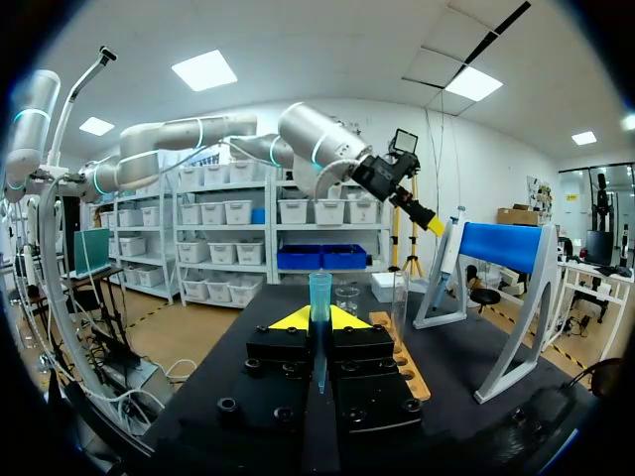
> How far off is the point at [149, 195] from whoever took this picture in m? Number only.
1.95
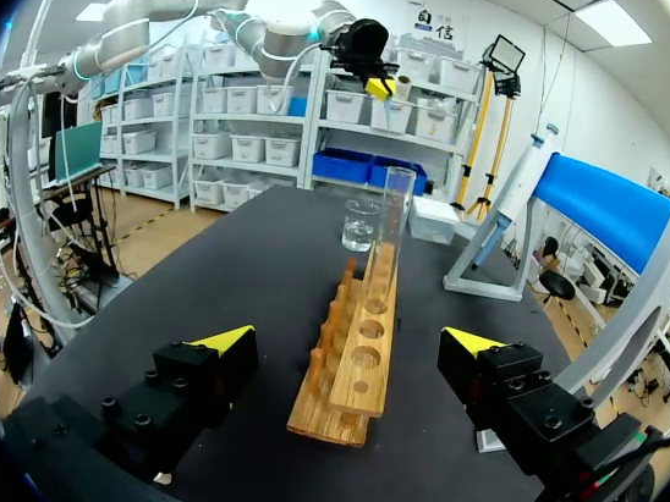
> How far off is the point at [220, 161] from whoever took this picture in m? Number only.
2.01
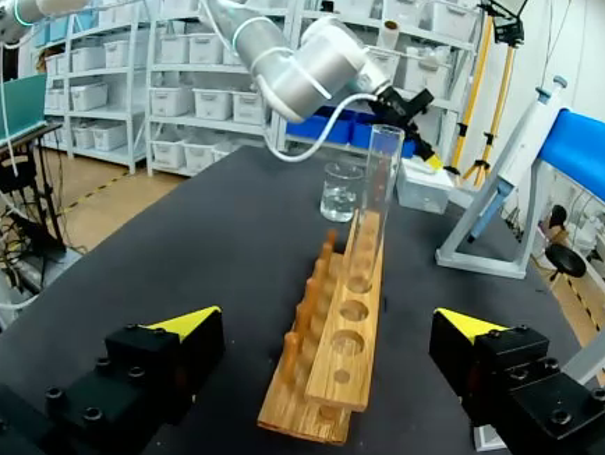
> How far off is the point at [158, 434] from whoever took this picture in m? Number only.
0.17
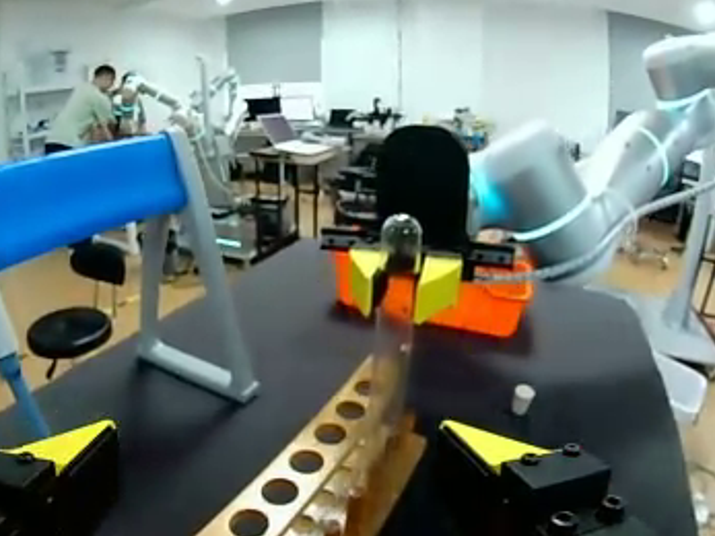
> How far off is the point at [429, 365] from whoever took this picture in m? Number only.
0.52
